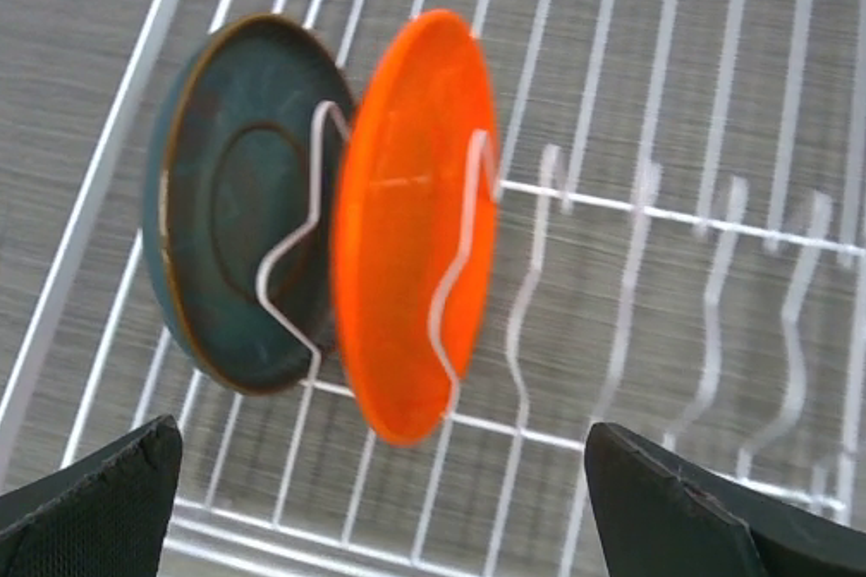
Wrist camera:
Should the dark teal plate at (x=225, y=184) be slid right or left to be centred horizontally, assuming the camera doesn't move? Return JSON.
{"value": "right"}
With the orange plate at (x=428, y=98) fixed, is moving the gripper to the right what it would take to align them? Return JSON.
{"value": true}
If the gripper travels 0.23 m the way it's pointing, do its fingertips pass the point level with the dark teal plate at (x=225, y=184)? Return JSON.
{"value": true}
Would moving the gripper ahead by 0.2 m leave its fingertips short of the orange plate at (x=428, y=98)? Return JSON.
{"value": false}
